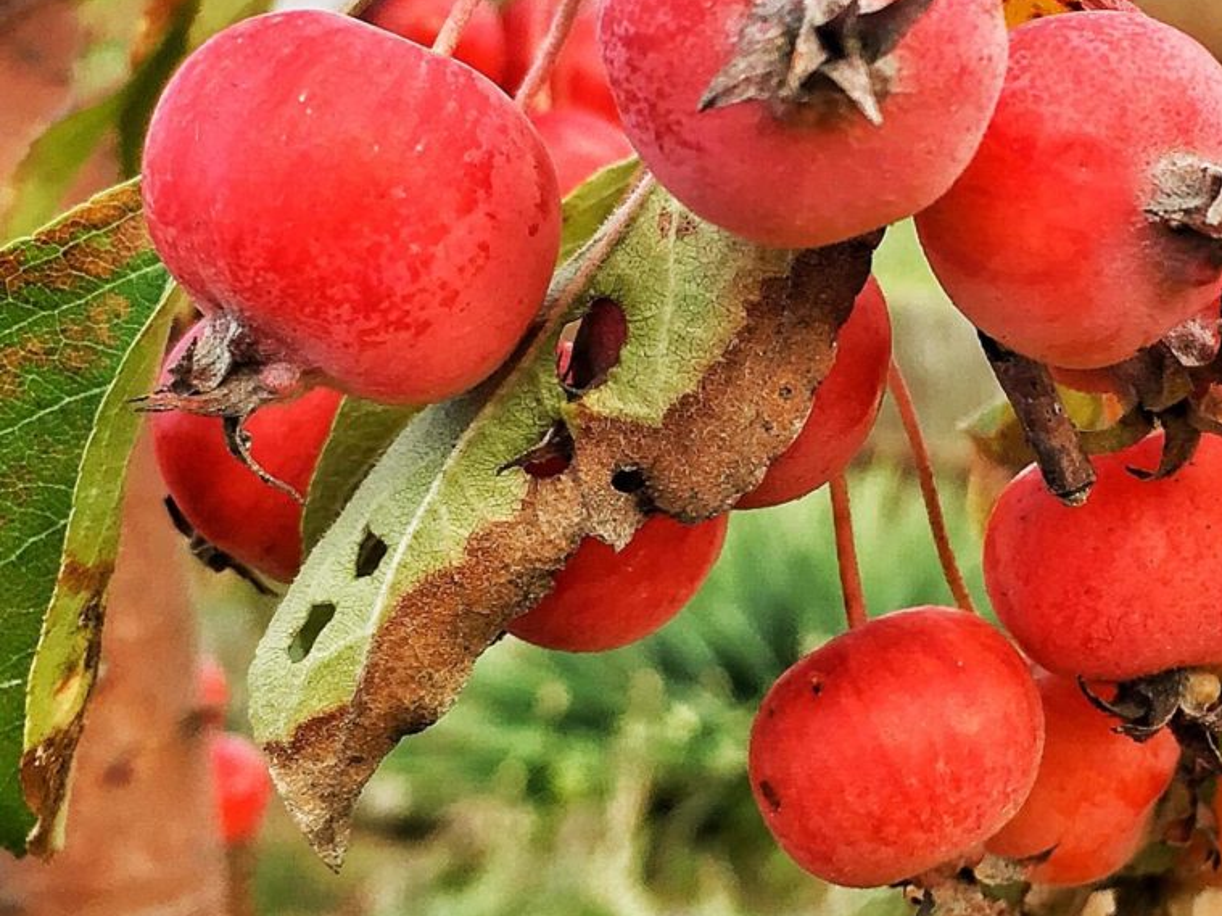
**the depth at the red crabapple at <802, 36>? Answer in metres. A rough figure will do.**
Approx. 0.14 metres.

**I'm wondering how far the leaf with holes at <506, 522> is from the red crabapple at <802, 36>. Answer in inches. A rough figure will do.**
Approx. 2 inches.

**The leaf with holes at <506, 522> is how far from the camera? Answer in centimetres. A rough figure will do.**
Approx. 17 centimetres.

